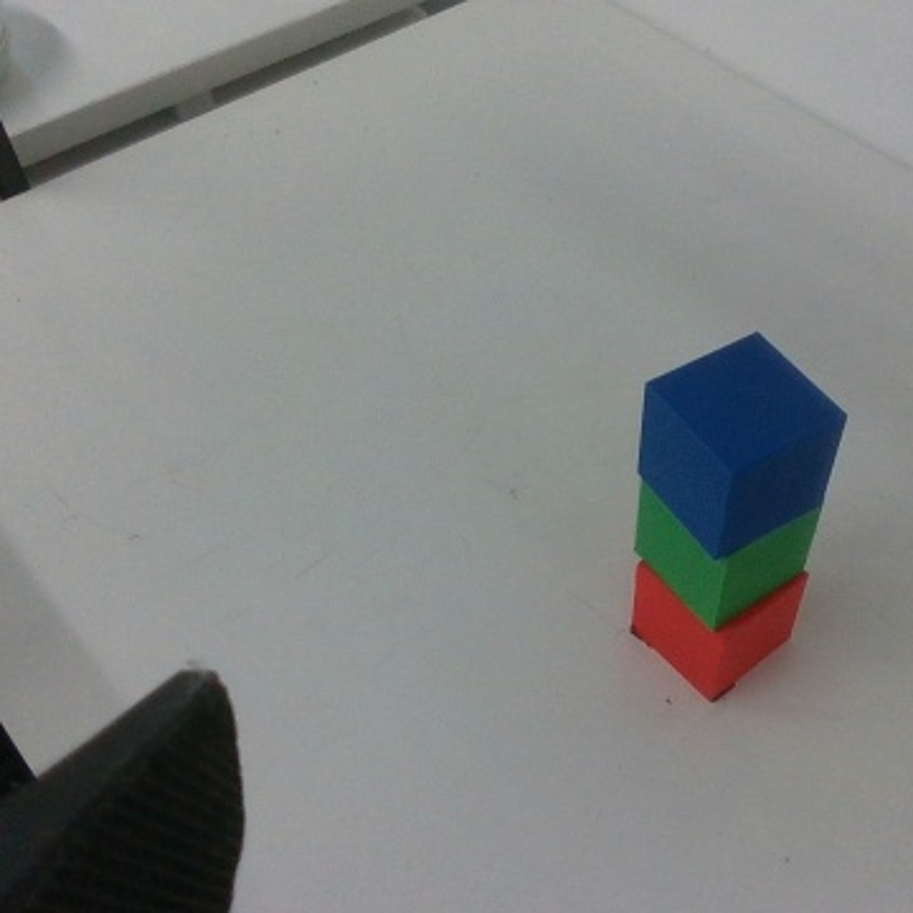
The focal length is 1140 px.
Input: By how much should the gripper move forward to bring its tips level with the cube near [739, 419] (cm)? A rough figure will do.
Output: 26 centimetres
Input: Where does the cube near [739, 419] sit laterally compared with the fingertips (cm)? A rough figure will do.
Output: 6 centimetres to the right
